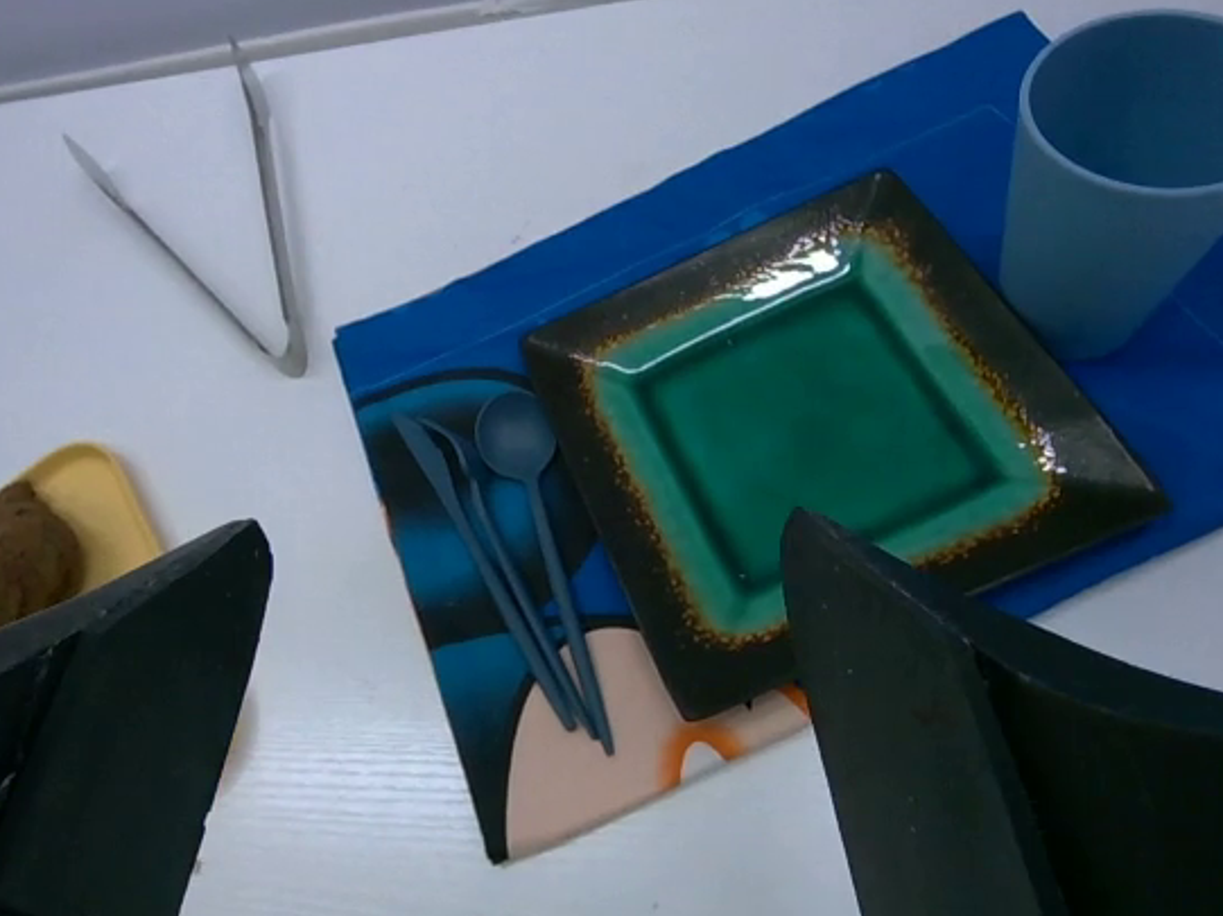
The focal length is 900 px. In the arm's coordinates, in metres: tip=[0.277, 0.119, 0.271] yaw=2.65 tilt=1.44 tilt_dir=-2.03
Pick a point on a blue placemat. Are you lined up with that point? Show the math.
Blue placemat: at (1185, 392)
Where the gripper would land if it went straight down: (699, 792)
Offset right in the image ≈ 0.220 m
Offset up in the image ≈ 0.144 m
Image right, in the arm's axes = (cos(yaw), sin(yaw)) = (cos(2.65), sin(2.65)) = (-0.882, 0.472)
Image up, in the arm's axes = (-sin(yaw), cos(yaw)) = (-0.472, -0.882)
Move = offset right · image right + offset up · image up = 0.220 · (-0.882, 0.472) + 0.144 · (-0.472, -0.882) = (-0.262, -0.023) m
Goal = tip + move = (0.277, 0.119) + (-0.262, -0.023) = (0.015, 0.096) m
Distance to move = √((-0.262)² + (-0.023)²) = 0.263 m
Lined up (within 0.02 m)? 0.263 ≥ 0.02, so no
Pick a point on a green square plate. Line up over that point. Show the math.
Green square plate: at (828, 365)
Where the gripper would land if it went straight down: (699, 792)
Offset right in the image ≈ 0.078 m
Offset up in the image ≈ 0.174 m
Image right, in the arm's axes = (cos(yaw), sin(yaw)) = (cos(2.65), sin(2.65)) = (-0.882, 0.472)
Image up, in the arm's axes = (-sin(yaw), cos(yaw)) = (-0.472, -0.882)
Move = offset right · image right + offset up · image up = 0.078 · (-0.882, 0.472) + 0.174 · (-0.472, -0.882) = (-0.151, -0.117) m
Goal = tip + move = (0.277, 0.119) + (-0.151, -0.117) = (0.126, 0.002) m
Distance to move = √((-0.151)² + (-0.117)²) = 0.191 m
Lined up to begin with (within 0.02 m)? 0.191 ≥ 0.02, so no
